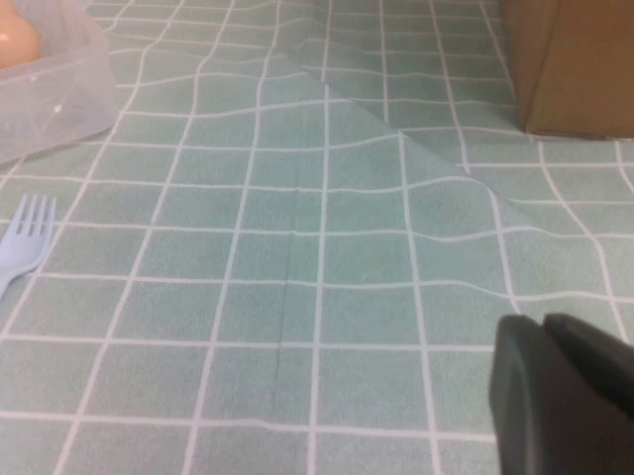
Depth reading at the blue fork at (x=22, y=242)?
About 32.6 cm.
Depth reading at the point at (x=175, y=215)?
About 34.5 cm.
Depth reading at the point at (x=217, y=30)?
About 52.6 cm.
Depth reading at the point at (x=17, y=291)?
About 30.1 cm.
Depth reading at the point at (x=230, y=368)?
About 26.3 cm.
